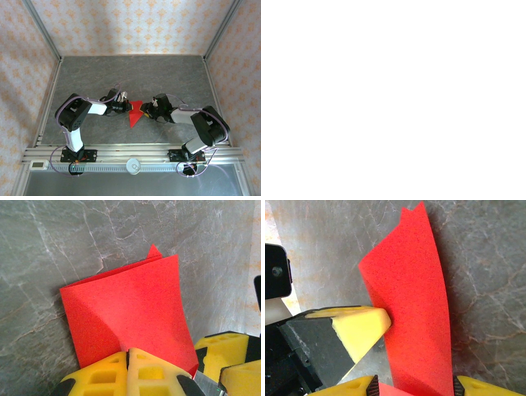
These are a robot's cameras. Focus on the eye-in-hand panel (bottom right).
need the TCP aimed at the folded paper located at (413, 309), camera frame up or down?
up
What's the range from the camera to the folded paper located at (413, 309)?
12.1 cm
